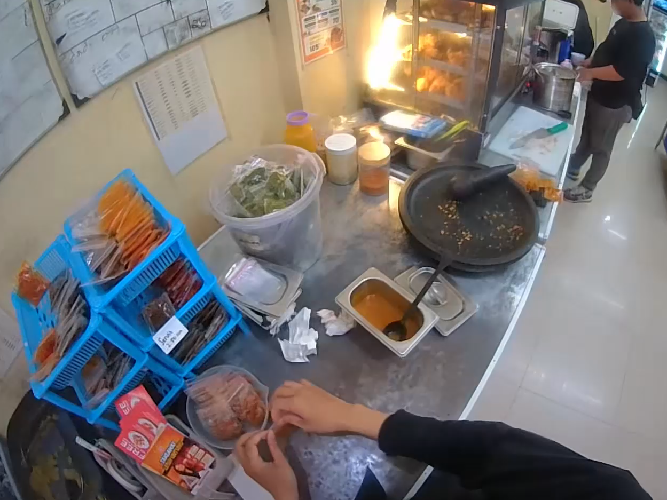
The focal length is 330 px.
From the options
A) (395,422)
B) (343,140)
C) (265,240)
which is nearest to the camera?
(395,422)

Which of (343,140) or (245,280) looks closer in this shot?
(245,280)

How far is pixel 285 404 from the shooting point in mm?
479

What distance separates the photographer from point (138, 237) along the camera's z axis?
47.2cm

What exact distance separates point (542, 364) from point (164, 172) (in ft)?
5.588

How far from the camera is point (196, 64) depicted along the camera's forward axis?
69.2cm

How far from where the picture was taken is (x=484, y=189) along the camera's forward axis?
0.838 m

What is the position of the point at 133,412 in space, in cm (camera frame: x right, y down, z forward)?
(-38.0, 30.6, 47.8)

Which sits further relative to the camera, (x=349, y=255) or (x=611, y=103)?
(x=611, y=103)

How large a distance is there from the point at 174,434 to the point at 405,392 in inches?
17.92

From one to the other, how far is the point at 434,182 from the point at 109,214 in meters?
0.787

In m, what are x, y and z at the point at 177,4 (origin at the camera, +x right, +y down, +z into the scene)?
(-0.386, -0.550, 0.542)

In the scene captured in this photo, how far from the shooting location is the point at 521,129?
106.4cm

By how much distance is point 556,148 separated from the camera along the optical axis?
0.987 meters

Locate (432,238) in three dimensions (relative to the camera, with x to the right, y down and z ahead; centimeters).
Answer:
(23.5, -2.5, 76.5)

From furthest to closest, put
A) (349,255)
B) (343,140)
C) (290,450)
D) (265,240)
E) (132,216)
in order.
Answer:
(343,140) > (349,255) > (265,240) > (290,450) > (132,216)

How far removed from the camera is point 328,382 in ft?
2.067

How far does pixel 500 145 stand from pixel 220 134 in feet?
3.063

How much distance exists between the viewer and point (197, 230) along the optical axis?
939 mm

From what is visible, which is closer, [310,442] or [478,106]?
[310,442]

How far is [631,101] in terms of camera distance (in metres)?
1.215

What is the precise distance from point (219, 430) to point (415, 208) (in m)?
0.686

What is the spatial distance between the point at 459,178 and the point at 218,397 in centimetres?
79.1
